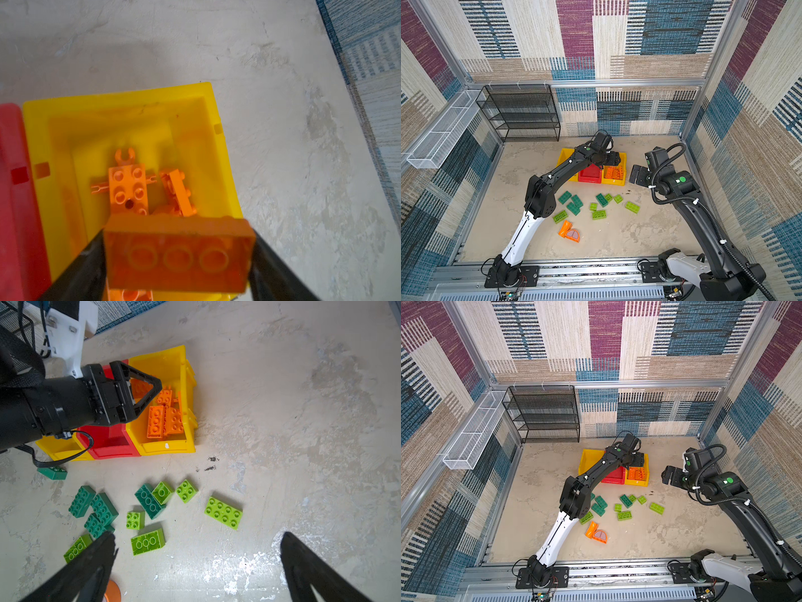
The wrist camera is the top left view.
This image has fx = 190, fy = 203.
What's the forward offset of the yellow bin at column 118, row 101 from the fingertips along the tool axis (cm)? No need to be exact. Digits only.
5
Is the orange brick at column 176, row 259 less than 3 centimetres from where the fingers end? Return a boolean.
true
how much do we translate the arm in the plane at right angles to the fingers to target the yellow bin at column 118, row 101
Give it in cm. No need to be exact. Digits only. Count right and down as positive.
(-3, -5)
